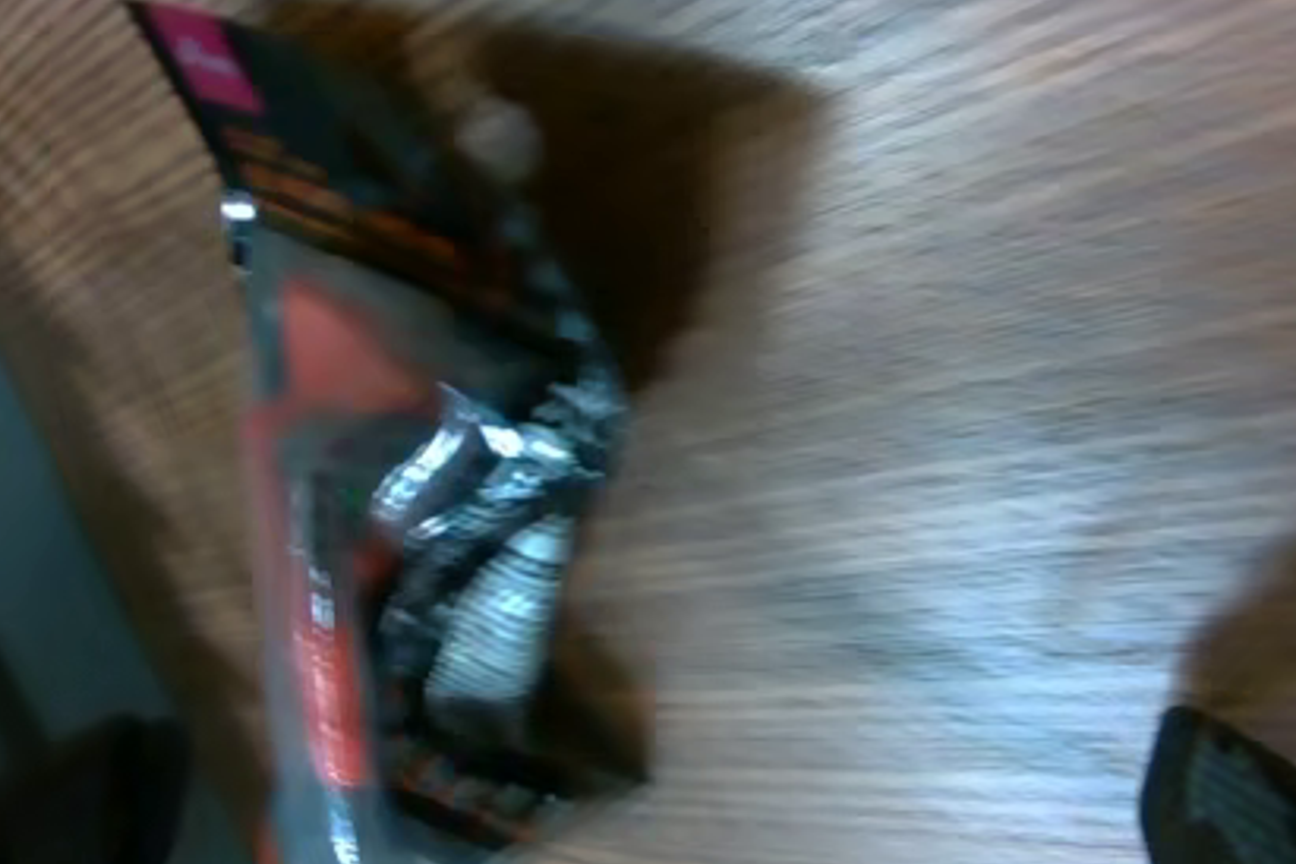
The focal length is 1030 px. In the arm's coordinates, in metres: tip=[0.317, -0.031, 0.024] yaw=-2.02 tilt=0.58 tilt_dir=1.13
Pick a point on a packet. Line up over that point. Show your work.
Packet: at (436, 417)
Going straight down, the gripper lands at: (805, 588)
Gap right in the picture ≈ -0.037 m
Gap up in the picture ≈ 0.021 m
Picture right, in the arm's axes = (cos(yaw), sin(yaw)) = (cos(-2.02), sin(-2.02)) = (-0.434, -0.901)
Picture up, in the arm's axes = (-sin(yaw), cos(yaw)) = (0.901, -0.434)
Move = gap right × picture right + gap up × picture up = -0.037 × (-0.434, -0.901) + 0.021 × (0.901, -0.434) = (0.035, 0.024) m
Goal = tip + move = (0.317, -0.031) + (0.035, 0.024) = (0.352, -0.007) m
Length of the move = √(0.035² + 0.024²) = 0.042 m
Lined up already (within 0.02 m)? 0.042 ≥ 0.02, so no
